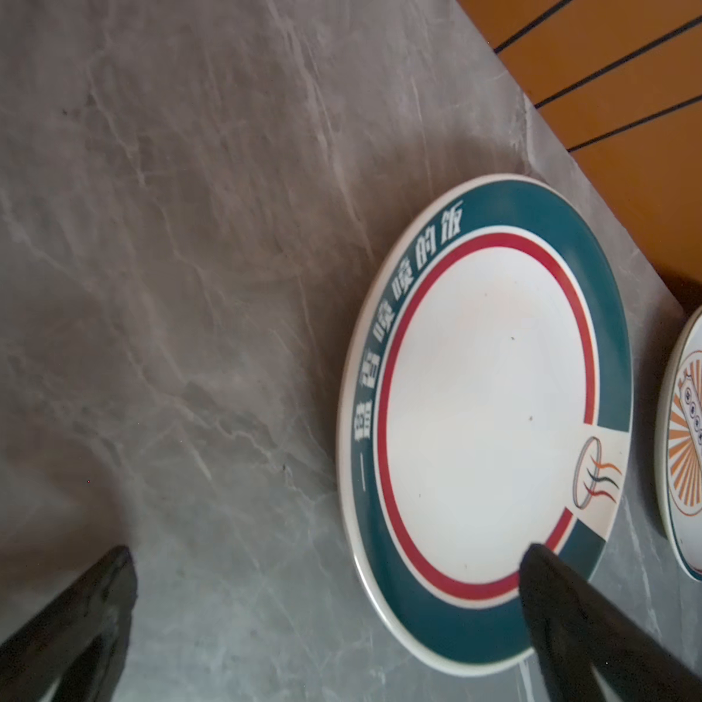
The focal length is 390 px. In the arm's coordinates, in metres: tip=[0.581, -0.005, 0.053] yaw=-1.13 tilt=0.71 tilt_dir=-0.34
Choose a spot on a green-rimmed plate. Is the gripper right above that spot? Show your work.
Green-rimmed plate: at (486, 393)
Going straight down, the gripper lands at: (270, 521)
Offset right in the image ≈ 0.096 m
Offset up in the image ≈ 0.033 m
Image right, in the arm's axes = (cos(yaw), sin(yaw)) = (cos(-1.13), sin(-1.13)) = (0.427, -0.904)
Image up, in the arm's axes = (-sin(yaw), cos(yaw)) = (0.904, 0.427)
Move = offset right × image right + offset up × image up = 0.096 × (0.427, -0.904) + 0.033 × (0.904, 0.427) = (0.071, -0.073) m
Goal = tip + move = (0.581, -0.005) + (0.071, -0.073) = (0.652, -0.078) m
Distance to move = √(0.071² + (-0.073)²) = 0.102 m
Lined up (within 0.02 m)? 0.102 ≥ 0.02, so no
